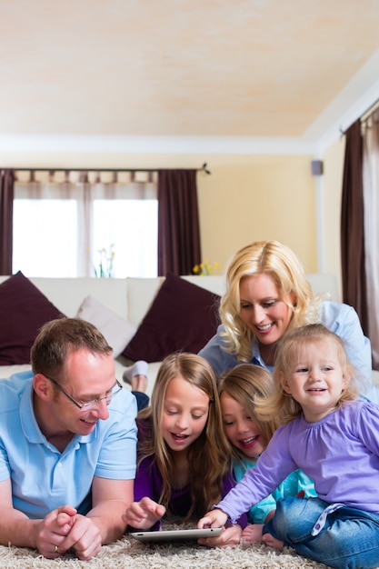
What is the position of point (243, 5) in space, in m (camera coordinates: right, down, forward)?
(0.34, -1.77, 4.21)

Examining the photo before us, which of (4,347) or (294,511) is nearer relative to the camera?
(294,511)

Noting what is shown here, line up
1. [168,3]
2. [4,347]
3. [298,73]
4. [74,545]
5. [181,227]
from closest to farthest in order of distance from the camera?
[74,545]
[4,347]
[168,3]
[298,73]
[181,227]

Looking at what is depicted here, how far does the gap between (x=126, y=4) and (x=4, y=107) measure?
2.54 metres

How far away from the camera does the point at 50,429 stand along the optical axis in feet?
5.48

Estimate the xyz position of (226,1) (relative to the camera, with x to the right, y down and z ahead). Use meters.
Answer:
(0.23, -1.77, 4.15)

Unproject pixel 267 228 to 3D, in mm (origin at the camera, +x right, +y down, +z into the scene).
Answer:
(893, -639, 7582)

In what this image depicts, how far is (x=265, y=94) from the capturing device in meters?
6.01

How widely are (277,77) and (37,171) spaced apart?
306 cm

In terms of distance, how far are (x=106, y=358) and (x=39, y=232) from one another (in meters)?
5.98

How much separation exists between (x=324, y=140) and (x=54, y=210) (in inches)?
121

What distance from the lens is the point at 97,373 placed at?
1565 mm

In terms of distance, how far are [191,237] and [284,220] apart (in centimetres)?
111

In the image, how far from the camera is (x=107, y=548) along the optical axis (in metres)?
1.60

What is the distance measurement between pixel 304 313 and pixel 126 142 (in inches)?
216

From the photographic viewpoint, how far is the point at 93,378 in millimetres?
1558

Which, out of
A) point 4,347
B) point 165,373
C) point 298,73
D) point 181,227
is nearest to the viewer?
point 165,373

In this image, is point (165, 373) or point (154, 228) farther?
point (154, 228)

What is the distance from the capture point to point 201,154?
24.6 feet

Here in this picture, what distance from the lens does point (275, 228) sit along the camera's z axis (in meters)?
7.59

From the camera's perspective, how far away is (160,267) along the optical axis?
7258mm

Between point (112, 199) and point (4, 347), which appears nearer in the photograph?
point (4, 347)

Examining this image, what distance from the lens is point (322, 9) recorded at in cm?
428
